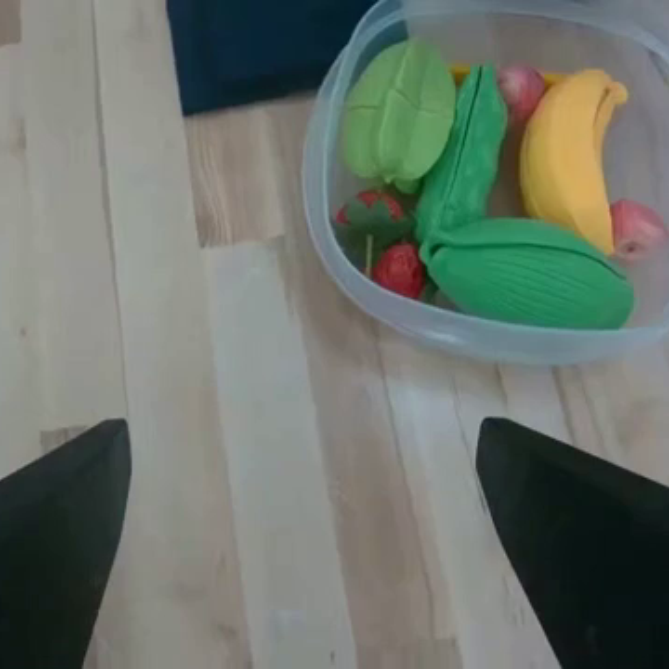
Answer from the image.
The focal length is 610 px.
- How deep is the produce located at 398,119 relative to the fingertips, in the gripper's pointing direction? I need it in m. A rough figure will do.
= 0.19
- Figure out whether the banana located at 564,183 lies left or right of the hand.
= right
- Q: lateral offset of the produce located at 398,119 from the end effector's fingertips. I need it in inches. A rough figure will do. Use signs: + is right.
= 2
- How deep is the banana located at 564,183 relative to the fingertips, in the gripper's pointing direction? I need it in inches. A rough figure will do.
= 7
